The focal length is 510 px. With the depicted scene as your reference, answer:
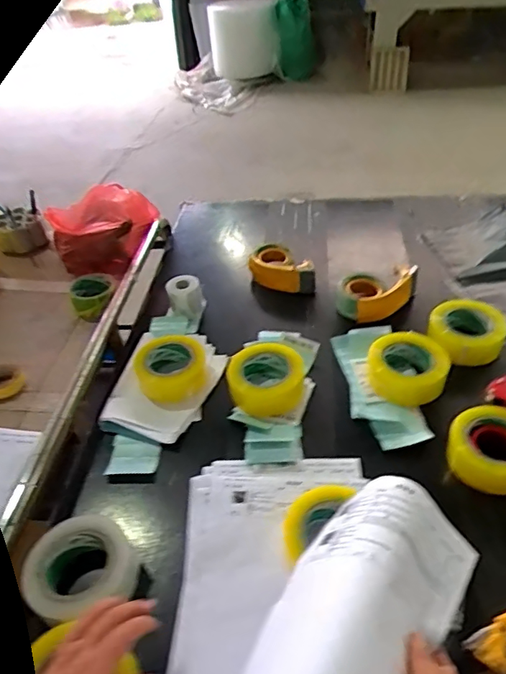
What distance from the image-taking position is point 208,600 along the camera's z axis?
634 mm

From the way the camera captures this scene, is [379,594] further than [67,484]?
No

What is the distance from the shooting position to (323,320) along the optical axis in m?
1.043

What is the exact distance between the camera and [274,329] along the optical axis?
1.047 m

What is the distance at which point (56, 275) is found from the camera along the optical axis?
1100 mm

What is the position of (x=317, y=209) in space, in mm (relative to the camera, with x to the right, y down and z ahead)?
(171, -339, 1369)

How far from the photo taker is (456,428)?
76.9 centimetres

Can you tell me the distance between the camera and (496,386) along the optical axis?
804 mm

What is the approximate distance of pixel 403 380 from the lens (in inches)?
33.92

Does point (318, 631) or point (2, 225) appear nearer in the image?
point (318, 631)

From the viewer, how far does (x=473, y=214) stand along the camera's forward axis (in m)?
1.277

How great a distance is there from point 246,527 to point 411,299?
0.607m

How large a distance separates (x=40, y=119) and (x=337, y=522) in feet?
8.406

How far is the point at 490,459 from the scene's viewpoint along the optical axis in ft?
2.416

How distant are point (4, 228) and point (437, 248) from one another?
38.63 inches

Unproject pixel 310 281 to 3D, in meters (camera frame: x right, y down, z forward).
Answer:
(0.122, -0.117, 1.084)

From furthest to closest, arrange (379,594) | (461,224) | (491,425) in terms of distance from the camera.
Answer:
(461,224) → (491,425) → (379,594)

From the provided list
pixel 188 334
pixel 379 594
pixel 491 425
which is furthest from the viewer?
pixel 188 334

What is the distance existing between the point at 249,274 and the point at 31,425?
558 millimetres

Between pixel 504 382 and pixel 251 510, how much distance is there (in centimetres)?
44.1

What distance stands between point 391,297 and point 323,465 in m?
0.402

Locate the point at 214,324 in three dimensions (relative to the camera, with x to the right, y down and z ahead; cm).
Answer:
(-8.3, -2.7, 111.4)

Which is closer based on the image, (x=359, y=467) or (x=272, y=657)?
(x=272, y=657)
